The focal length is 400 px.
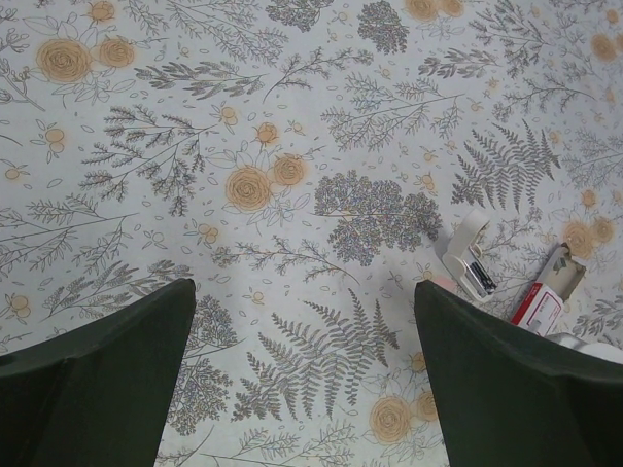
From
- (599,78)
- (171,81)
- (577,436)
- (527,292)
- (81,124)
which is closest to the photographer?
(577,436)

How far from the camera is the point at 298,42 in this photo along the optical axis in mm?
388

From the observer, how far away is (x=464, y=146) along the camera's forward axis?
1.379 feet

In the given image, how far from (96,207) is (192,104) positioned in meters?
0.118

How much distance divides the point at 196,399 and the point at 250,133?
22.7 centimetres

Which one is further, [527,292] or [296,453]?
[527,292]

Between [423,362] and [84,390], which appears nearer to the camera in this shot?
[84,390]

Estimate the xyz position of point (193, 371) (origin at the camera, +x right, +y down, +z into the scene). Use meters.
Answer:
(-0.093, 0.109, 0.312)

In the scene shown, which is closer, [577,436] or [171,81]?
[577,436]

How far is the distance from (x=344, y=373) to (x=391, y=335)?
0.056 metres

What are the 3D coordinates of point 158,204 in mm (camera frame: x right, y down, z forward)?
(-125, -24, 327)

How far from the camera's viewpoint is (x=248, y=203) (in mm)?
348

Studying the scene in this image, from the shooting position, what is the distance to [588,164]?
1.526ft

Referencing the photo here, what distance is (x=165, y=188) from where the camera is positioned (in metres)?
0.331

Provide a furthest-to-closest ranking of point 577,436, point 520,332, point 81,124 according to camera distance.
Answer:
point 81,124
point 520,332
point 577,436

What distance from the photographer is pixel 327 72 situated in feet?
1.282

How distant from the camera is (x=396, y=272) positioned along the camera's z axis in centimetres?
37.4

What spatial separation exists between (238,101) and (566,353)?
1.103ft

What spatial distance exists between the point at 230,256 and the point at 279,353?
0.090m

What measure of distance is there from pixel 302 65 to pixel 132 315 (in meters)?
0.337

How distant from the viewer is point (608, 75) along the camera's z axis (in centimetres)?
50.0

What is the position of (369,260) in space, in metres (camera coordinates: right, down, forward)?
(0.053, 0.025, 0.369)

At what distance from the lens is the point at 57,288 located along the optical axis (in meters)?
0.297
